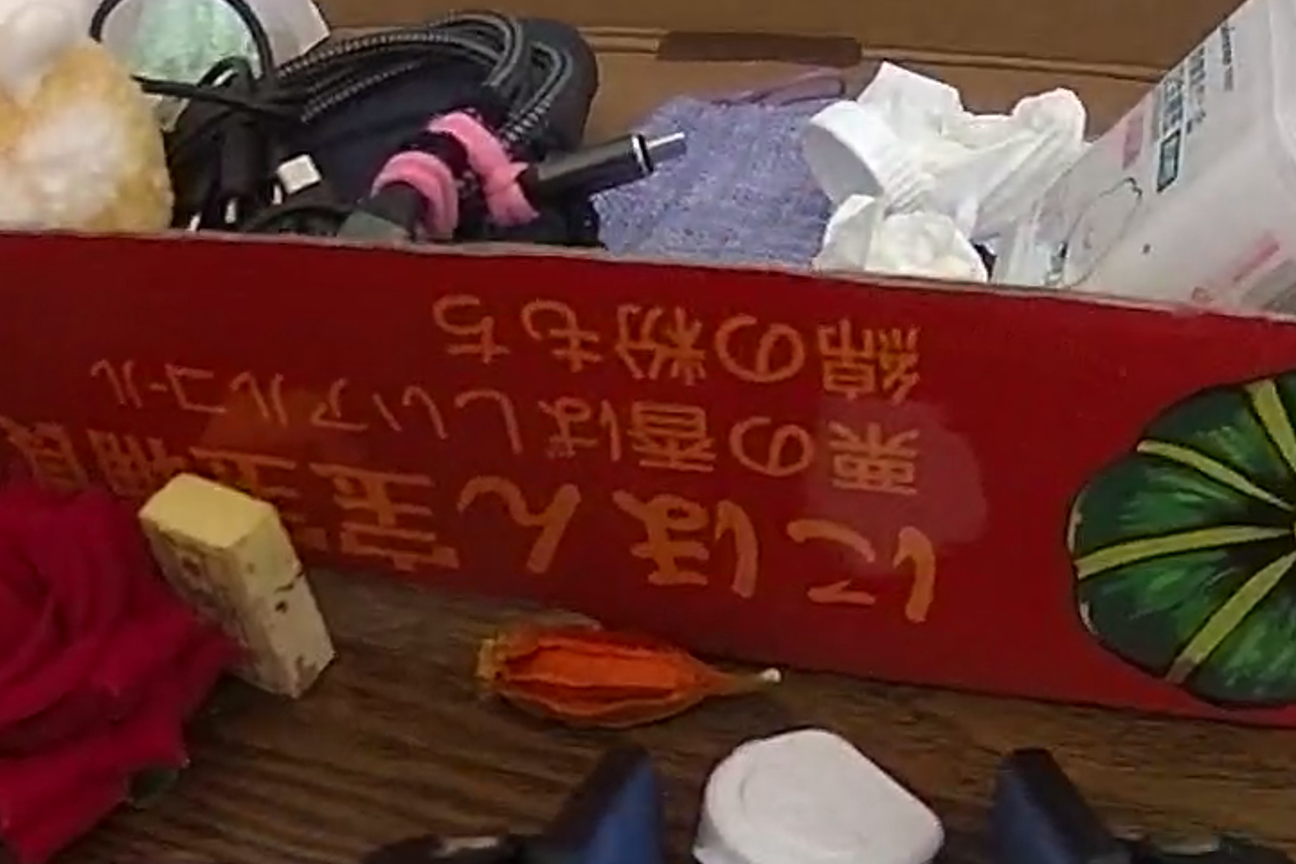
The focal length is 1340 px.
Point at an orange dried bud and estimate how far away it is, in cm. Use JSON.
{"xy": [612, 672], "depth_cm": 18.1}
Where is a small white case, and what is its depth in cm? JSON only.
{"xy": [814, 830], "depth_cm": 15.7}
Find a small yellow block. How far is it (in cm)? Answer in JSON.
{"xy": [238, 582], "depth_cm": 17.5}
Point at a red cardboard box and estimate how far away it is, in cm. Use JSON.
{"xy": [648, 461], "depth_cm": 16.7}
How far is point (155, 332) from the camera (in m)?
0.168
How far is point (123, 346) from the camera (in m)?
0.172
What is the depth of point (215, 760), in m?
0.181
